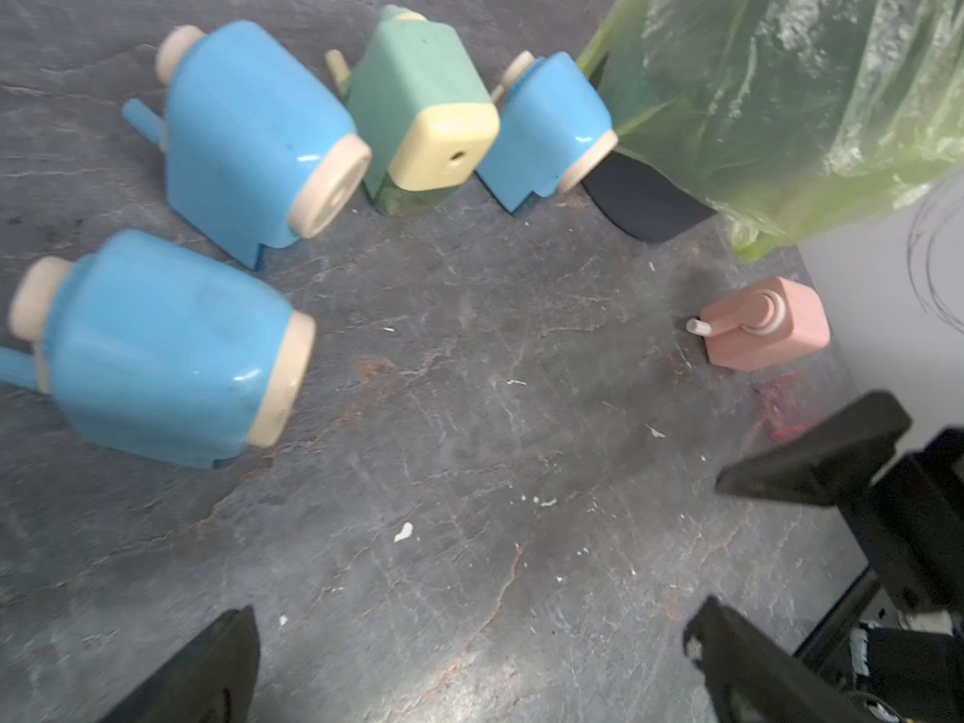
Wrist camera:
Q1. sideways + vertical offset from gripper axis to the green bag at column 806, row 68
Answer in a sentence.
A1. That's 0.171m to the right and 0.104m up.

Q2. sideways + vertical offset from gripper axis to the green-and-yellow sharpener
Answer in a sentence.
A2. That's 0.029m to the left and 0.092m up.

Q3. 0.1m forward along the gripper axis — would that still leave it short of the green-and-yellow sharpener? Yes or no?
A3. yes

